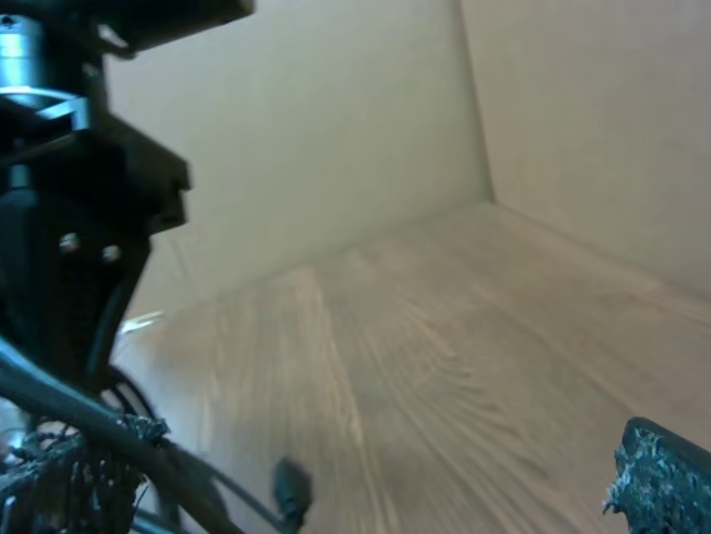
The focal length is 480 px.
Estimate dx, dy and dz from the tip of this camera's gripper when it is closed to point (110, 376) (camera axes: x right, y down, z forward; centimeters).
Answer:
(-10.5, 0.9, 10.5)

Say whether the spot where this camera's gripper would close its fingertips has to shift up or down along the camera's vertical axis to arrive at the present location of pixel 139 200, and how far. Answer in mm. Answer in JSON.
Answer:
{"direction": "up", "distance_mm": 62}

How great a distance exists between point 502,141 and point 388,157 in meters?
0.218

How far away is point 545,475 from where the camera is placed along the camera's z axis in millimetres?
355

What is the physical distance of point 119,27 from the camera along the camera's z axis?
21.4cm

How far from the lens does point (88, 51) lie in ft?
0.714

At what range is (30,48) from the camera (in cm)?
19.8

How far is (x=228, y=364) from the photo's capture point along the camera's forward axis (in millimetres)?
684

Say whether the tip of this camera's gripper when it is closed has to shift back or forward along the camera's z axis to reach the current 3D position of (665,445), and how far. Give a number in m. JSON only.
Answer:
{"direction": "back", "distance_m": 0.018}

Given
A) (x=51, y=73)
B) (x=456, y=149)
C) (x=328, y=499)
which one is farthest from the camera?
(x=456, y=149)

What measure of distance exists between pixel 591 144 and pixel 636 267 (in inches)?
6.41

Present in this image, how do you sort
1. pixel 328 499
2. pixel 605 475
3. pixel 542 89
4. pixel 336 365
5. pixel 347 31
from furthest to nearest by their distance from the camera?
pixel 347 31, pixel 542 89, pixel 336 365, pixel 328 499, pixel 605 475

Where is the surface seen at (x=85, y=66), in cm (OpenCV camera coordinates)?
(-11.6, -8.7, 21.3)

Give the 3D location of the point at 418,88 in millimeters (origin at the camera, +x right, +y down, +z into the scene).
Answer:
(119, -335, 893)

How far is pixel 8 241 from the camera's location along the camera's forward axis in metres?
0.170

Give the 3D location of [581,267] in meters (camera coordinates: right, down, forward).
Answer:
(0.296, 0.001, 0.610)

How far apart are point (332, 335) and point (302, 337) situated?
49 millimetres

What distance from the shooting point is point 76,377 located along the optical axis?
0.184 meters

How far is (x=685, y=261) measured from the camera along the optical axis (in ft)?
1.598

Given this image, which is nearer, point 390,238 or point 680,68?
point 680,68

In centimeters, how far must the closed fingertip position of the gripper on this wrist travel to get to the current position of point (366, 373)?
46.9

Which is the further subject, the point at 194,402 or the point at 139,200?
the point at 194,402

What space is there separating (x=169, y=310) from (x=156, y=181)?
0.780 metres

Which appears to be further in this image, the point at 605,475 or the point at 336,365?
the point at 336,365

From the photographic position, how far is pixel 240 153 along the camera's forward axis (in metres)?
0.869

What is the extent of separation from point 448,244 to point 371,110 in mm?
291

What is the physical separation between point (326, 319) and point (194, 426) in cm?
22.9
